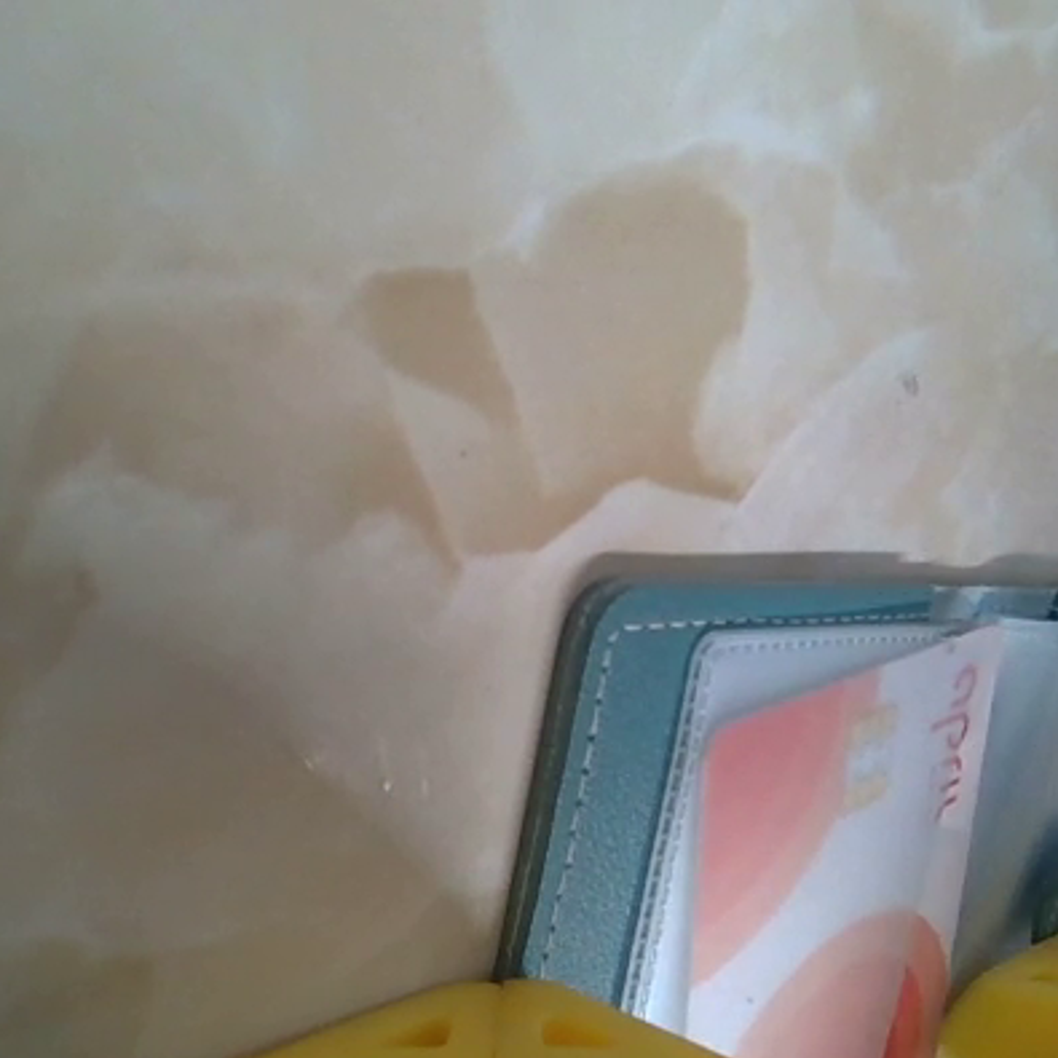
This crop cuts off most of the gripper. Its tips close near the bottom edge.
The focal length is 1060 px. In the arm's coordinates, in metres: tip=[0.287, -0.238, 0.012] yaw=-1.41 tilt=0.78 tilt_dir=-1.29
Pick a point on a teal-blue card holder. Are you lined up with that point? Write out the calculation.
Teal-blue card holder: pixel (582, 799)
Where the gripper would land if lowered vertically: (486, 1026)
Error right in the image ≈ 0.007 m
Error up in the image ≈ 0.022 m
Image right, in the arm's axes = (cos(yaw), sin(yaw)) = (cos(-1.41), sin(-1.41)) = (0.160, -0.987)
Image up, in the arm's axes = (-sin(yaw), cos(yaw)) = (0.987, 0.160)
Move = error right · image right + error up · image up = 0.007 · (0.160, -0.987) + 0.022 · (0.987, 0.160) = (0.023, -0.003) m
New position = tip + move = (0.287, -0.238) + (0.023, -0.003) = (0.310, -0.241) m
Distance to move = √(0.023² + (-0.003)²) = 0.023 m
Lined up (within 0.02 m)? 0.023 ≥ 0.02, so no
